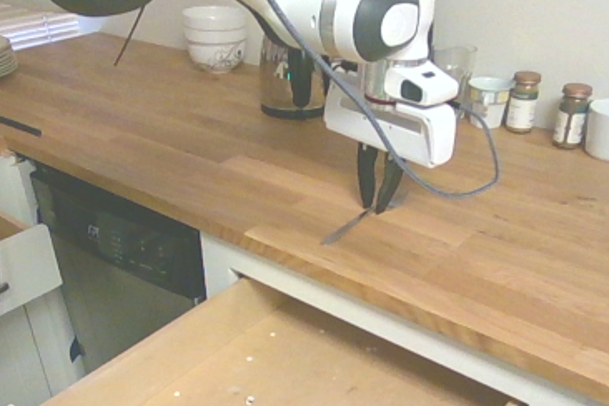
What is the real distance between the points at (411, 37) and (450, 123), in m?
0.119
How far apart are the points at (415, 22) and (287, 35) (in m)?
0.147
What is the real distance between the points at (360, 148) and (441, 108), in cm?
14.6
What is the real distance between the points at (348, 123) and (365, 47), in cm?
19.5
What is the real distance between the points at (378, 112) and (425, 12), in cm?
13.7
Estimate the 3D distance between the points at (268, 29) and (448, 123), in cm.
24.4
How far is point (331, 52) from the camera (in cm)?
73.6
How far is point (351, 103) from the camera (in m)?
0.881
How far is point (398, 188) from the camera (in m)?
0.891
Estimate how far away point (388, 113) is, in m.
0.839
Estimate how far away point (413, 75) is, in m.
0.783
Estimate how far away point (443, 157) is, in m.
0.807
